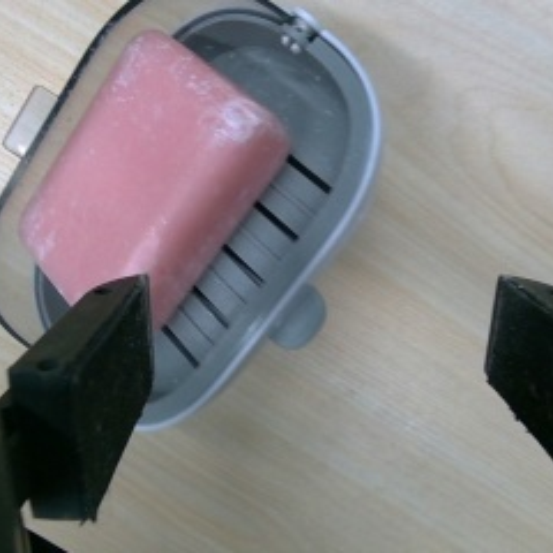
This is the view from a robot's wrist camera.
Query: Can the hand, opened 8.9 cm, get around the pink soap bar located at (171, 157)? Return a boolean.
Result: true
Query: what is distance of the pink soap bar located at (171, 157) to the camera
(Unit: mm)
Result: About 147 mm.
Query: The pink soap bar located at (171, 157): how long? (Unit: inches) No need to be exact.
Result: About 3 in, I think.
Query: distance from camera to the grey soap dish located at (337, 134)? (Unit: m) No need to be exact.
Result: It's about 0.16 m away.
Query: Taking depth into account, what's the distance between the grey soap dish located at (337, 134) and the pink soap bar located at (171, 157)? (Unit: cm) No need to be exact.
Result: Close to 5 cm.
